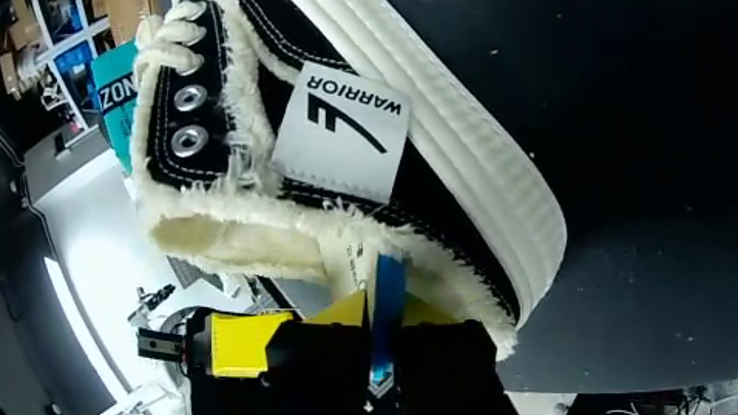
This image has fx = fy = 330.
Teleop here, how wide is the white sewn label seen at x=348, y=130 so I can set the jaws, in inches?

1.4 in

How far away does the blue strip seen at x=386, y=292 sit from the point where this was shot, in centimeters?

9.4 cm

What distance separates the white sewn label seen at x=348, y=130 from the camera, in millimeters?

91 mm

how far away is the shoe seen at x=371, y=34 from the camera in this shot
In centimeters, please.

10.5 cm

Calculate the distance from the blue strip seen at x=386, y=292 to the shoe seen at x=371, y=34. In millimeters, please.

85 mm

